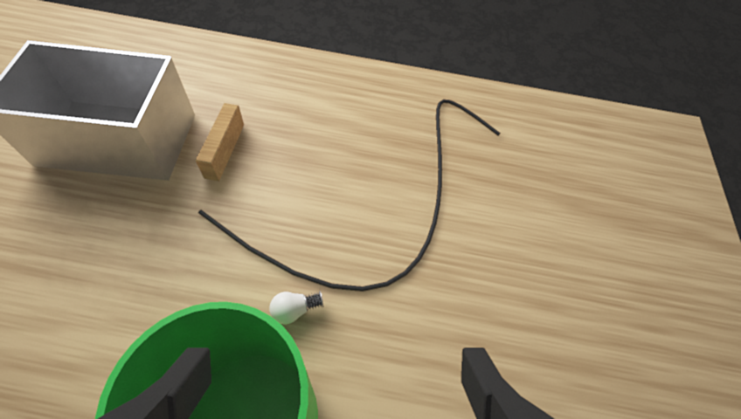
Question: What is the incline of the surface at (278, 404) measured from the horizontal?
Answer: around 0°

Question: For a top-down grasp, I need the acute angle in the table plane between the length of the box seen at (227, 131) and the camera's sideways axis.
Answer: around 80°

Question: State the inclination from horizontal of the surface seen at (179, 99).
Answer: around 90°

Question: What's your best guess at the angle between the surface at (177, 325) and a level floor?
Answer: around 90°

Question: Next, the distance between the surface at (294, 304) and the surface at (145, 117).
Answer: around 0.170 m

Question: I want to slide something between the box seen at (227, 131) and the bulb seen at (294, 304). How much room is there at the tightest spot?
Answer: around 0.116 m

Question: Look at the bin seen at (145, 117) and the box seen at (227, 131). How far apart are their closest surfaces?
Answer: around 0.027 m

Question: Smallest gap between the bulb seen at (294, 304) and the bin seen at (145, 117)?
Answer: around 0.141 m

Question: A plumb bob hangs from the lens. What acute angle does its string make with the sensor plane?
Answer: around 59°

